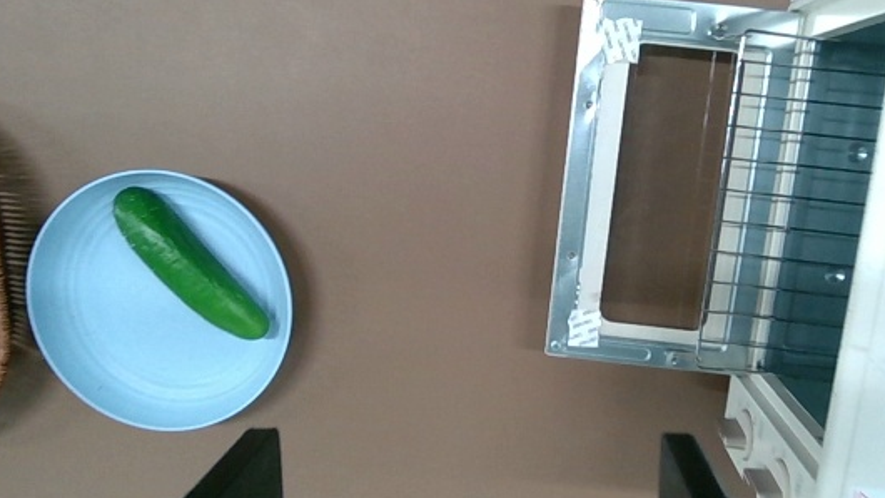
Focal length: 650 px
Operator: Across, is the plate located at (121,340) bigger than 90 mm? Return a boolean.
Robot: True
